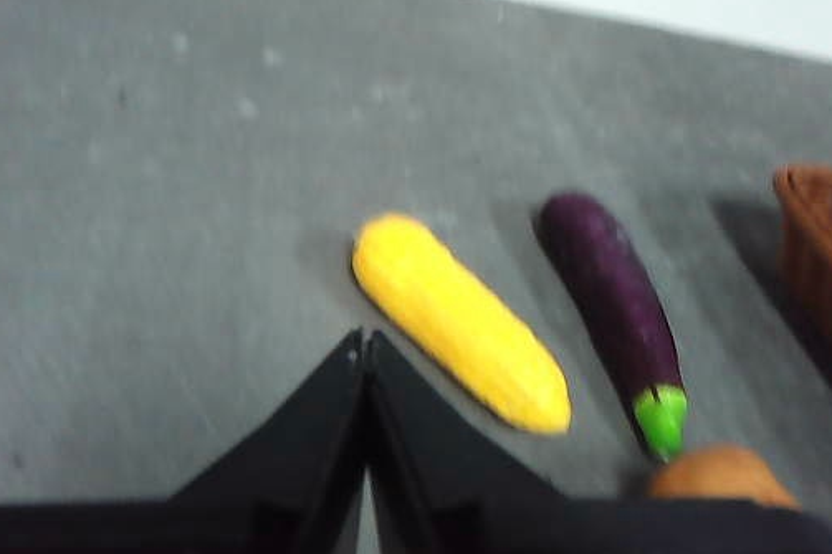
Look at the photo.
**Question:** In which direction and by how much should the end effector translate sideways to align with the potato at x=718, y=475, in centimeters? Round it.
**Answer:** It comes to 14 cm to the right.

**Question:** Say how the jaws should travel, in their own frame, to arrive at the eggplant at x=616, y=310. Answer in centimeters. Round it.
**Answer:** Using the gripper's own axes, the move from the fingertips to the eggplant at x=616, y=310 is 13 cm to the right, 12 cm down and 24 cm forward.

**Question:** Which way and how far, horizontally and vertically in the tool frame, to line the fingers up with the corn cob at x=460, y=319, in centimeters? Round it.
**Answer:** Go 4 cm to the right and 10 cm down.

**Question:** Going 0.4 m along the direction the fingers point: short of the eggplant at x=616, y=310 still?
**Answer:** No

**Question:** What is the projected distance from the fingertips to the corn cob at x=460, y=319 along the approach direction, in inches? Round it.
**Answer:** 8 in along the approach axis.

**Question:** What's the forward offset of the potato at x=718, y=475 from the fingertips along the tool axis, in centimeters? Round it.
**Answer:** 13 cm forward.

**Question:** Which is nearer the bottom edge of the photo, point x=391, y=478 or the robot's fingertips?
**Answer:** Point x=391, y=478 is nearer the bottom of the photo than the robot's fingertips.

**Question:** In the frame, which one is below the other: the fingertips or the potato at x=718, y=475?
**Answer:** In the frame, the potato at x=718, y=475 is below the fingertips.

